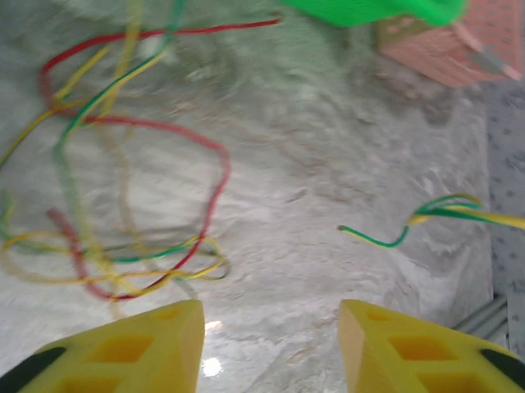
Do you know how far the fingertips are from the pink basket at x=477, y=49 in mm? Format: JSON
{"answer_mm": 348}
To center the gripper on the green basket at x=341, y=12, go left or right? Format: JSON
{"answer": "right"}
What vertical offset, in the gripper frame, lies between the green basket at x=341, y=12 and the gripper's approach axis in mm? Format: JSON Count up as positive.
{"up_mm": 96}
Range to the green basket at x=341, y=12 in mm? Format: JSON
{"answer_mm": 262}
